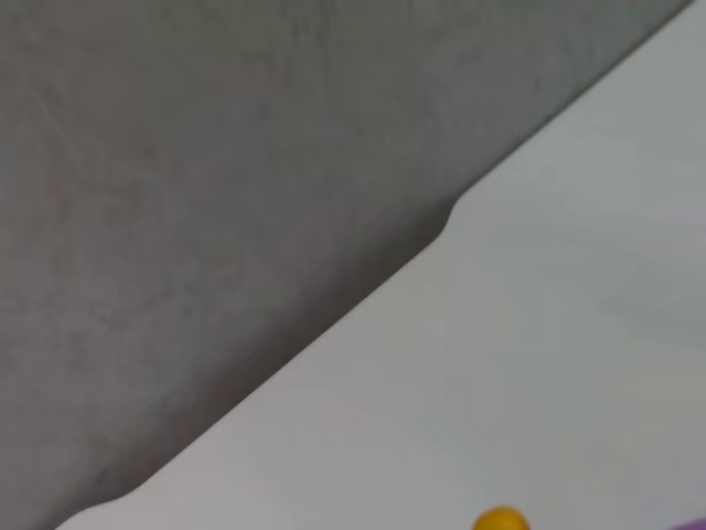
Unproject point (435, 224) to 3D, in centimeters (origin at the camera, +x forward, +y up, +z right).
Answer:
(58.4, 3.8, 7.8)

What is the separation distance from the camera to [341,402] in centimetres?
45.1

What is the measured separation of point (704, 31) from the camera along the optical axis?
596 mm

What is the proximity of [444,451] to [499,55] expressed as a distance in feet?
1.107

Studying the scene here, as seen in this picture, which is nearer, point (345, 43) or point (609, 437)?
point (609, 437)

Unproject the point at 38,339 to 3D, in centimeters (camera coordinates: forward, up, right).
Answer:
(45.3, -4.8, -20.5)

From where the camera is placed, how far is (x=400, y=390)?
43.6 cm

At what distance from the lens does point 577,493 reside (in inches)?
13.12

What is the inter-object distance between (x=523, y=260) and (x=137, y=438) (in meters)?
0.315

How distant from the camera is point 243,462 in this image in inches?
17.64

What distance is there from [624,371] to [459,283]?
14.4 centimetres

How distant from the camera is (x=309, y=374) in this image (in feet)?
1.595

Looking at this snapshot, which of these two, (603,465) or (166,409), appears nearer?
(603,465)

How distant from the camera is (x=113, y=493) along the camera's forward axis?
1.671 feet

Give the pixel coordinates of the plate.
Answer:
[695, 523]

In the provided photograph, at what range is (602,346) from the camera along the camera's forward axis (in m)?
0.393

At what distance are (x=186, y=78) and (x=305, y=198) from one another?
123mm

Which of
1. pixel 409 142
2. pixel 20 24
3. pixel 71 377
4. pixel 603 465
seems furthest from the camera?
pixel 409 142
